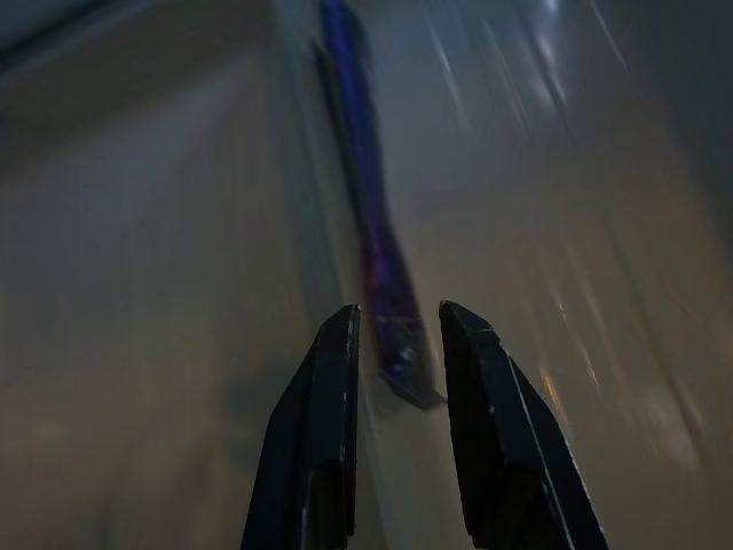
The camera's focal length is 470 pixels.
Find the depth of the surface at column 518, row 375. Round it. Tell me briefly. Approximately 3 inches.
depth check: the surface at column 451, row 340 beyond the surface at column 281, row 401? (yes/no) yes
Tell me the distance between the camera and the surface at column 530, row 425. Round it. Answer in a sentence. I'd estimate 3 inches.
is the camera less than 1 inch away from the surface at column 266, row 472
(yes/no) no
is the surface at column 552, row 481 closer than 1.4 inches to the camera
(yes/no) no
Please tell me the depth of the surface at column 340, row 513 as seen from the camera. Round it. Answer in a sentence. That's 3 inches.
